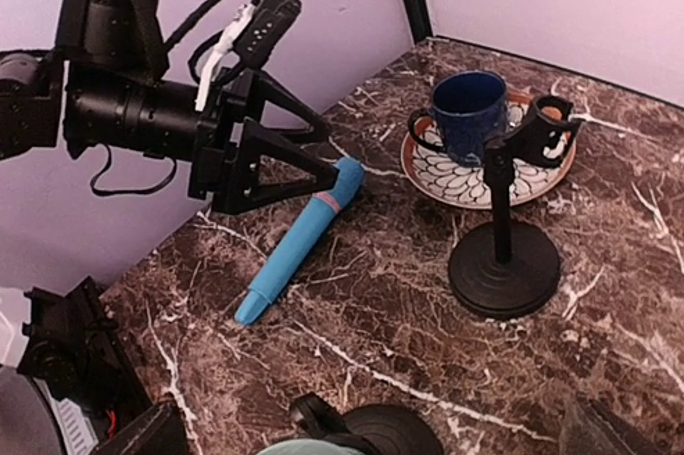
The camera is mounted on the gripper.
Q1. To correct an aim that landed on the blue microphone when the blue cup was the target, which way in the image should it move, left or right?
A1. right

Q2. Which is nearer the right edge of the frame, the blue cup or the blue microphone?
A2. the blue cup

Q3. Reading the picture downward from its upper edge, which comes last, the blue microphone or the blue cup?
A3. the blue microphone

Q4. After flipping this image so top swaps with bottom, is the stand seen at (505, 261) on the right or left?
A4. right

